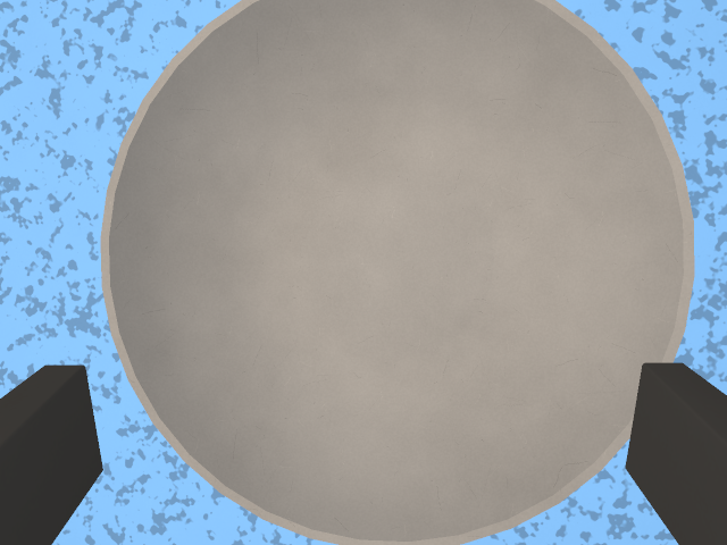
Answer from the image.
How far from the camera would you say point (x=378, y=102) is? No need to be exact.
That's 21 centimeters.
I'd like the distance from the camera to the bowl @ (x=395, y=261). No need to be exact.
About 21 centimeters from the camera.
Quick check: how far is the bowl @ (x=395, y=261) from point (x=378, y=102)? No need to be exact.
Straight line: 6 centimeters.
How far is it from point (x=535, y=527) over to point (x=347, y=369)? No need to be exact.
It comes to 9 centimeters.
